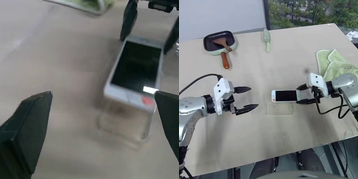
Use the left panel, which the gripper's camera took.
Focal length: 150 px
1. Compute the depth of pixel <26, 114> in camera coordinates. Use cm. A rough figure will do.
I'd say 7 cm.
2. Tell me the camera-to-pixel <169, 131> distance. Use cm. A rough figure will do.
Roughly 8 cm.
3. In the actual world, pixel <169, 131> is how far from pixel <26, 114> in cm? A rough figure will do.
Roughly 8 cm in a straight line.
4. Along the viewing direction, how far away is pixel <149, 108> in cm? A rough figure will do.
Roughly 15 cm.
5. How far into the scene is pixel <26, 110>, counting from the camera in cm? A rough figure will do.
Around 7 cm.
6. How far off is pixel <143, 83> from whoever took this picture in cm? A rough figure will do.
17 cm or so.
